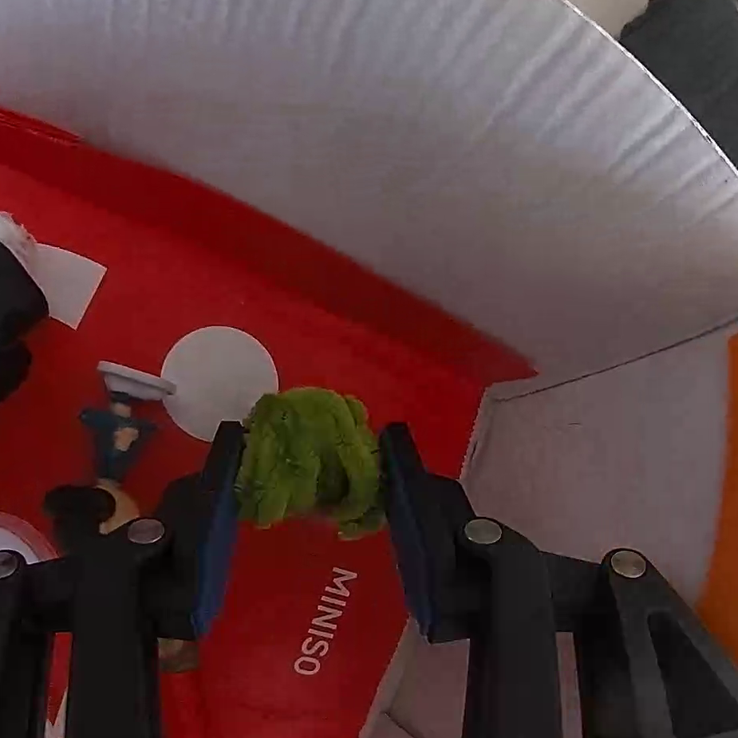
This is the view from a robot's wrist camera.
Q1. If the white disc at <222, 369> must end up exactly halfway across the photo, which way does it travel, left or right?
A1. right

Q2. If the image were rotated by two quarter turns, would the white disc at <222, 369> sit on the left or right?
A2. right

